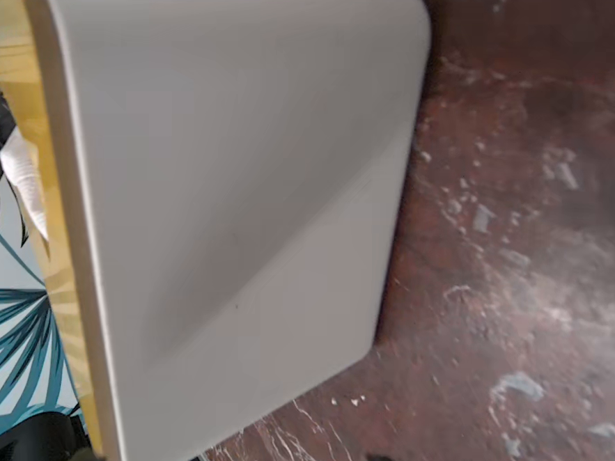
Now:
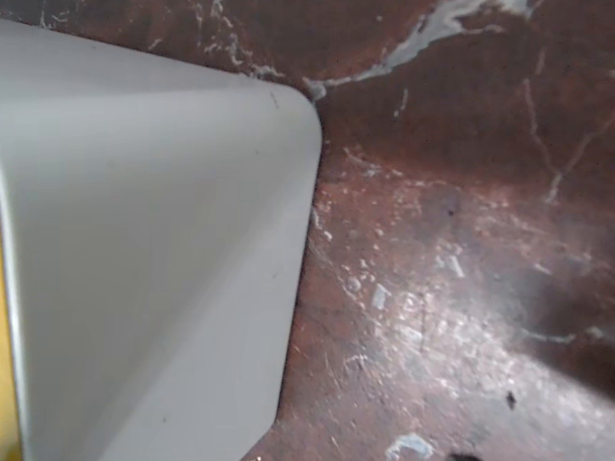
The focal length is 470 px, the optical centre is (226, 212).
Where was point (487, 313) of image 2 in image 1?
[606, 228]
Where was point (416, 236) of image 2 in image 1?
[522, 145]
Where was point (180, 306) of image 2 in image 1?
[252, 203]
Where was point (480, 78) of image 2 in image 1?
out of view
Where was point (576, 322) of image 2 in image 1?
out of view
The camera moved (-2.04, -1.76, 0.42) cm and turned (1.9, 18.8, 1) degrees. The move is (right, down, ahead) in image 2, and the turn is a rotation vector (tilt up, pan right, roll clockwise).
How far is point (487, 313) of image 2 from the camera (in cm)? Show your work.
In image 1: (606, 228)
Lens distortion: small, but non-square pixels can throw off triangulation
Estimated depth ≈ 11.7 cm
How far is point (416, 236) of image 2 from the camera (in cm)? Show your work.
In image 1: (522, 145)
Lens distortion: small
Without the rotation = (522, 145) rotated by (-1.9, -18.8, -1) degrees = (336, 165)
Shift in x = 336 - 416 = -80 px
Pixels from centre = 336 - 226 = 110 px
Depth = (focal length · move right - pixels from centre · move ahead) / shift = (470 · (-2.04) - 110 · 0.42) / (-80) = (-958.8 - 46.2) / (-80) = -1005 / (-80) = 12.6 cm
